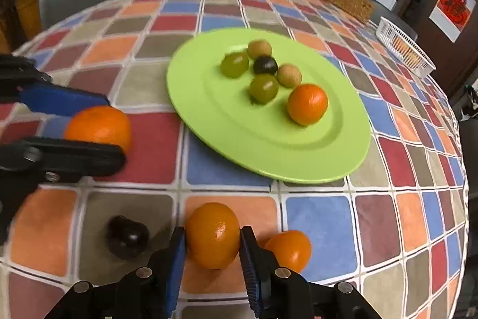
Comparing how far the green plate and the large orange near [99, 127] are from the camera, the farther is the green plate.
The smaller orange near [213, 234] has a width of 2.9 centimeters.
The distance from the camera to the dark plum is 11.6 centimeters.
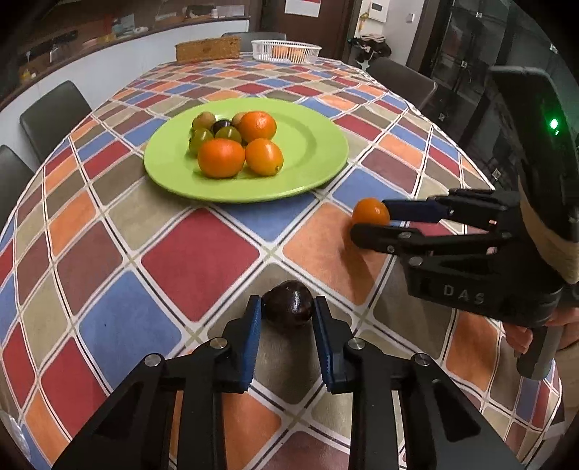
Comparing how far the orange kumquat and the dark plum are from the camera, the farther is the orange kumquat.
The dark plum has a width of 2.8 centimeters.
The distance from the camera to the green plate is 22.3 centimeters.
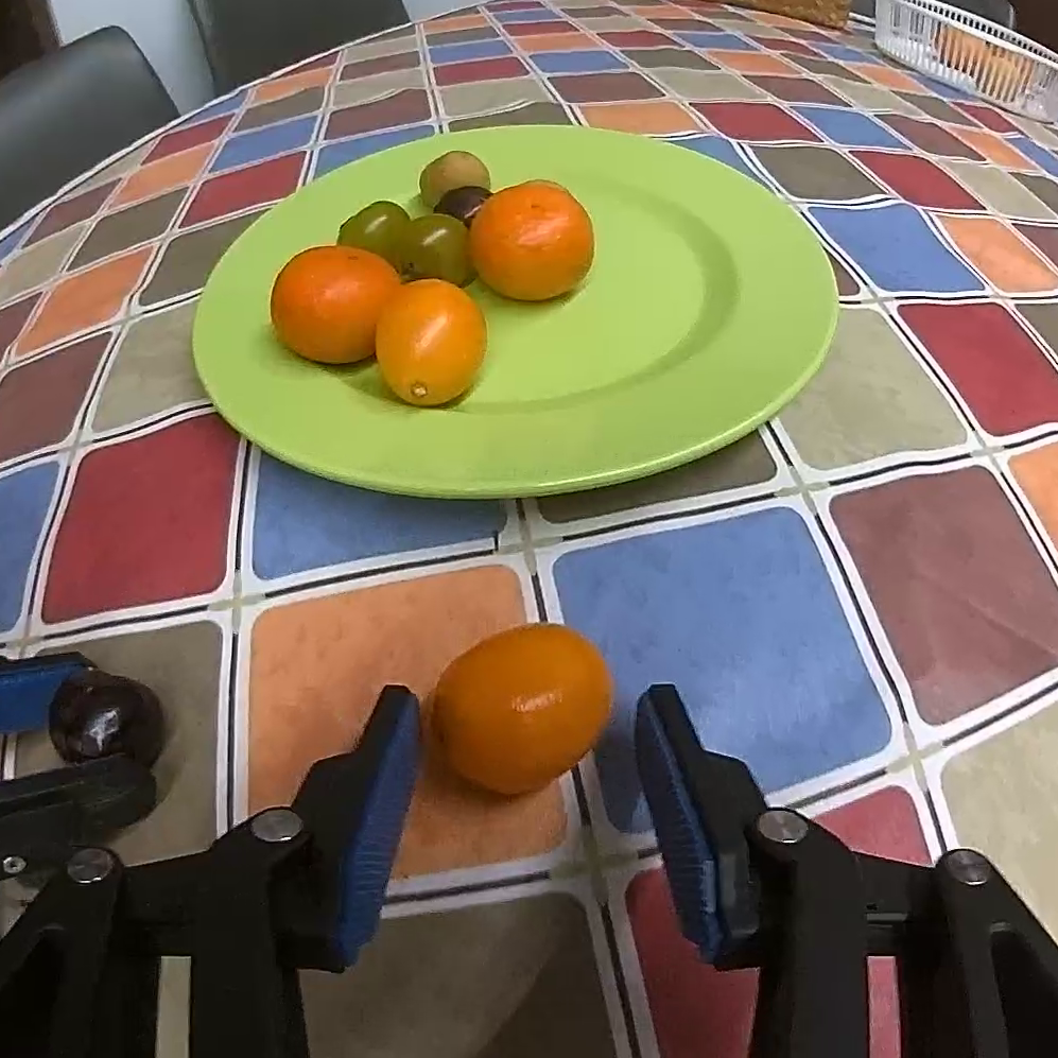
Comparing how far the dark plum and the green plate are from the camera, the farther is the green plate.
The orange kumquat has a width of 3.6 centimeters.
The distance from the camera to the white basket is 40.7 centimeters.
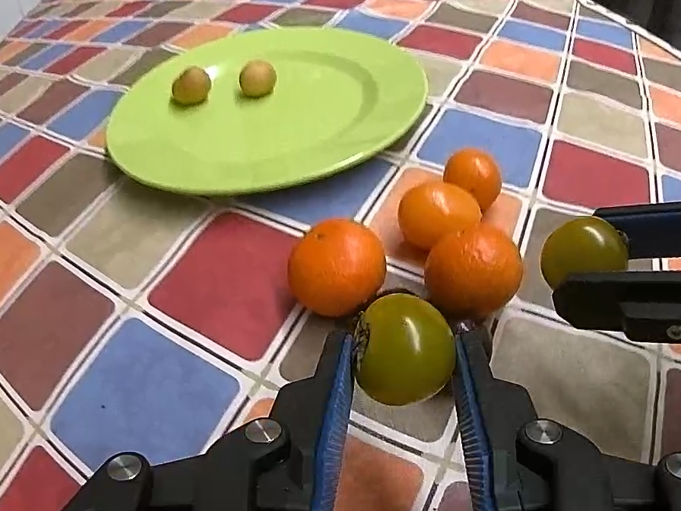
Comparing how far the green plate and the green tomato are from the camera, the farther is the green plate.
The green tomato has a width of 2.5 centimeters.
